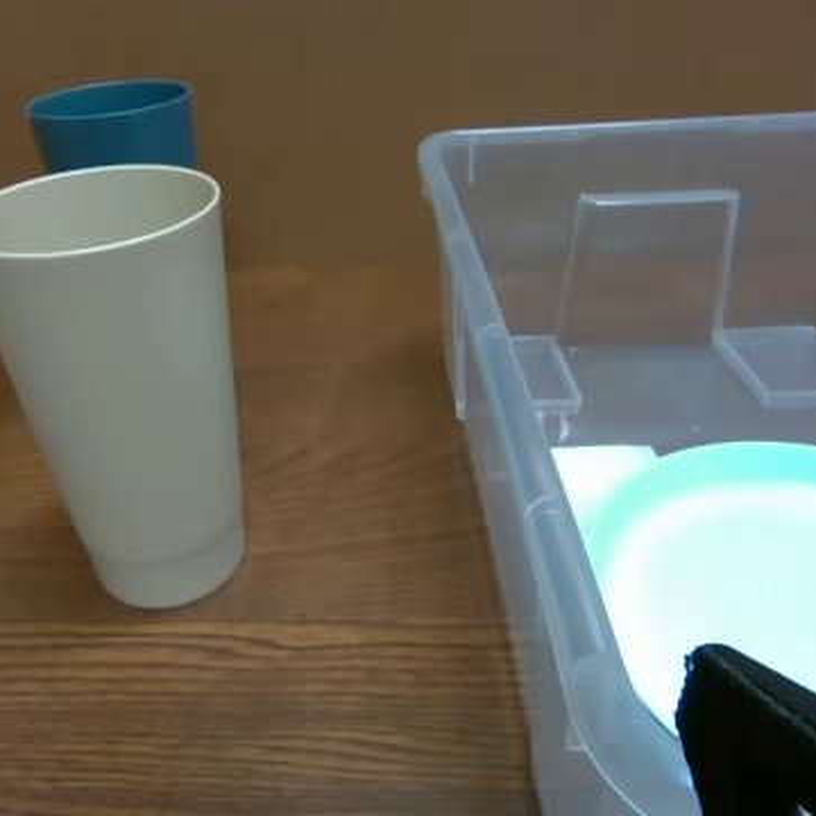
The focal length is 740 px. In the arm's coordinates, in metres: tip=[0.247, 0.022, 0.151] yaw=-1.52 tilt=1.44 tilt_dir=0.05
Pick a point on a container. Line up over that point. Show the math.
Container: at (683, 259)
Going straight down, the gripper lands: below the picture
Error right in the picture ≈ 0.206 m
Error up in the picture ≈ 0.347 m
Picture right, in the arm's axes = (cos(yaw), sin(yaw)) = (cos(-1.52), sin(-1.52)) = (0.051, -0.999)
Picture up, in the arm's axes = (-sin(yaw), cos(yaw)) = (0.999, 0.051)
Move = error right · picture right + error up · picture up = 0.206 · (0.051, -0.999) + 0.347 · (0.999, 0.051) = (0.357, -0.188) m
Target = tip + move = (0.247, 0.022) + (0.357, -0.188) = (0.604, -0.166) m
Distance to move = √(0.357² + (-0.188)²) = 0.403 m
Lined up before moving (within 0.02 m)? 0.403 ≥ 0.02, so no
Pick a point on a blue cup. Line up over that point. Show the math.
Blue cup: at (114, 123)
Going straight down, the gripper lands: below the picture
Error right in the picture ≈ -0.106 m
Error up in the picture ≈ 0.328 m
Picture right, in the arm's axes = (cos(yaw), sin(yaw)) = (cos(-1.52), sin(-1.52)) = (0.051, -0.999)
Picture up, in the arm's axes = (-sin(yaw), cos(yaw)) = (0.999, 0.051)
Move = error right · picture right + error up · picture up = -0.106 · (0.051, -0.999) + 0.328 · (0.999, 0.051) = (0.322, 0.123) m
Target = tip + move = (0.247, 0.022) + (0.322, 0.123) = (0.569, 0.145) m
Distance to move = √(0.322² + 0.123²) = 0.345 m
Lined up before moving (within 0.02 m)? 0.345 ≥ 0.02, so no
